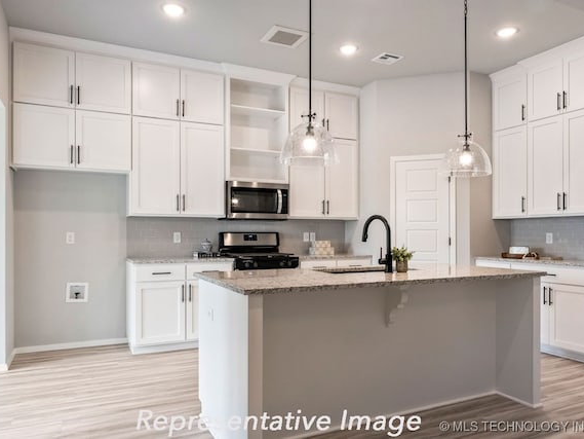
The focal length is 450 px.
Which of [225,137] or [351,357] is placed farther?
[225,137]

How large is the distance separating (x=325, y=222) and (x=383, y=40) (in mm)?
2292

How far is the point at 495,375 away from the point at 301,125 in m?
2.19

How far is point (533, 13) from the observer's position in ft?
11.7

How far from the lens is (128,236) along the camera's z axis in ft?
15.4

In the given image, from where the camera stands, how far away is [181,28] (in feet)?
12.8

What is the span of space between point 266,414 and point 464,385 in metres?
1.43

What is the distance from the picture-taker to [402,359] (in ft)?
9.25

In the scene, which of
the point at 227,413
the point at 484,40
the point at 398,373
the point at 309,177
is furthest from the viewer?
the point at 309,177

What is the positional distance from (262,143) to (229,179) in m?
0.73

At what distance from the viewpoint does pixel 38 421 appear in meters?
2.73

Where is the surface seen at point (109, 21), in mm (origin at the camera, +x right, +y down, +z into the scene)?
(-1529, -1659, 3777)

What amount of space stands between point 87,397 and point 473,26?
417cm

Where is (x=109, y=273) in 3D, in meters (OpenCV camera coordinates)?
(-1.87, 0.56, 4.61)

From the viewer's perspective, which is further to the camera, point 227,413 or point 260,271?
point 260,271

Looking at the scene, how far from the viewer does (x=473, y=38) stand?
403 centimetres

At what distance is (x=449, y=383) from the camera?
9.72 ft

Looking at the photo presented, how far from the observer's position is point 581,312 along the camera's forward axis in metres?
3.81

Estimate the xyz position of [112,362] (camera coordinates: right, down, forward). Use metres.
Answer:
(-1.58, 1.25, 3.97)

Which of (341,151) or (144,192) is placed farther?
(341,151)

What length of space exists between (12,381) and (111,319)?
123cm

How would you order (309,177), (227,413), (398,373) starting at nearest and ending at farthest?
(227,413)
(398,373)
(309,177)

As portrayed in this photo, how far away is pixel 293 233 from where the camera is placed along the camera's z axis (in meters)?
5.42
